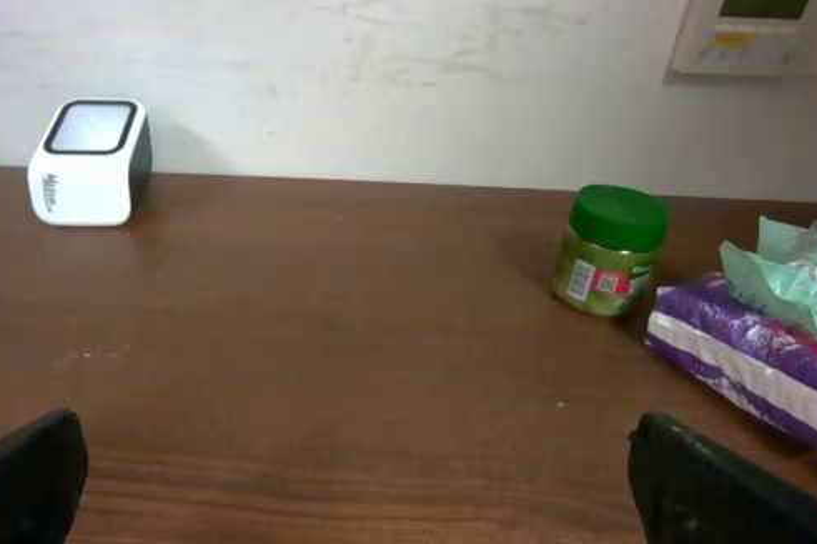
[INFO] jaw tips to the green wipes packet forward along the gripper's axis: 8 inches
[INFO] range to the jar from gripper tips: 13 inches
[INFO] lateral gap from the jaws to the green wipes packet: right 10 inches
